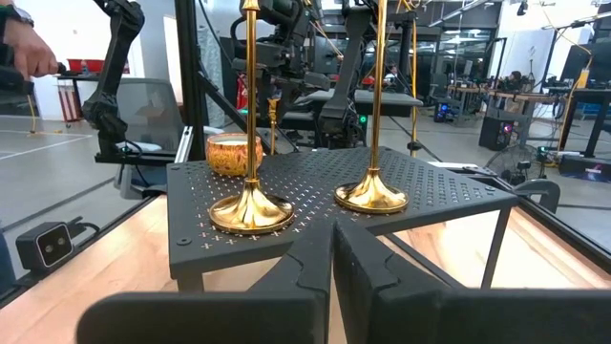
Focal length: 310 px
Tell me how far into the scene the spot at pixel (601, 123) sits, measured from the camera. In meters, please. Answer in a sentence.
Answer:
It's about 3.376 meters away.
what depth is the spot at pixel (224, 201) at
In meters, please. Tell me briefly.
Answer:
Looks like 0.254 meters.
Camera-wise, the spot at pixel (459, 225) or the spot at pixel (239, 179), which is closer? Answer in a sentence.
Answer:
It looks like the spot at pixel (239, 179) is nearer.
